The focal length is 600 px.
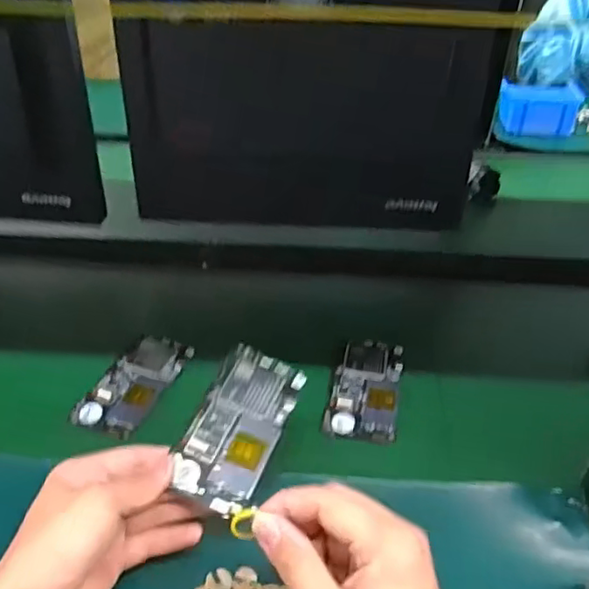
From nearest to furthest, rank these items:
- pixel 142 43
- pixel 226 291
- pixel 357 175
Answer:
1. pixel 142 43
2. pixel 357 175
3. pixel 226 291

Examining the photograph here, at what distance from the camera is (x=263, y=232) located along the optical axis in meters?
0.724

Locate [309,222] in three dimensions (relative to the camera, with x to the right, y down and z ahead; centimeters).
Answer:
(1.8, -8.5, 70.8)

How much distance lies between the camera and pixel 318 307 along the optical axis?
0.726 metres

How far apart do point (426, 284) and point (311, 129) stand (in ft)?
0.730

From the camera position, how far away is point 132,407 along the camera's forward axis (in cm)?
55.7

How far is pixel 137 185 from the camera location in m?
0.685

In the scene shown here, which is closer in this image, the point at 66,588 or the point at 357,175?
the point at 66,588

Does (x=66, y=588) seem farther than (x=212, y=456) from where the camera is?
No

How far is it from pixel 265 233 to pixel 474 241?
0.361m

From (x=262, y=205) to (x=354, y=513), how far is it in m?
0.459

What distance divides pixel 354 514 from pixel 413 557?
1.40 inches

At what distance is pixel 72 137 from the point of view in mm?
655

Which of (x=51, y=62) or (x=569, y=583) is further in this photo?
(x=51, y=62)

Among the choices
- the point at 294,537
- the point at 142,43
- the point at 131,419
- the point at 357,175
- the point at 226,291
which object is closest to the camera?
the point at 294,537

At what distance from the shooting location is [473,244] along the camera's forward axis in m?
0.913

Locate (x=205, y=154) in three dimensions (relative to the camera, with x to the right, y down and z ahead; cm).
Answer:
(-10.1, -16.0, 68.7)

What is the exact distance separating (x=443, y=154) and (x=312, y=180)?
147 millimetres

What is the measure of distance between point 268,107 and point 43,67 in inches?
9.05

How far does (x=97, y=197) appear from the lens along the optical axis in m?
0.703

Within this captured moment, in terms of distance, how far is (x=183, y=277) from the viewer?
760mm

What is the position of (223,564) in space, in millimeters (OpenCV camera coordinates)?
(-51, 193, 430)

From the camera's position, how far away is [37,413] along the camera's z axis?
57.6cm
